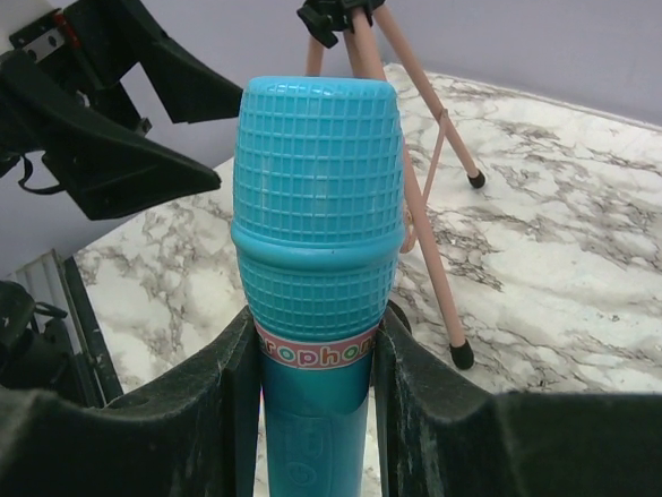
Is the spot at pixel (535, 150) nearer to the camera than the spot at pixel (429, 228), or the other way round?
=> the spot at pixel (429, 228)
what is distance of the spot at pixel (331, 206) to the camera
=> 94 mm
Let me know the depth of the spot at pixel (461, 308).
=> 453 mm
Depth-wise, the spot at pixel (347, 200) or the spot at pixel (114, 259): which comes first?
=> the spot at pixel (347, 200)
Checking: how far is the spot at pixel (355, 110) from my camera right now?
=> 91 mm
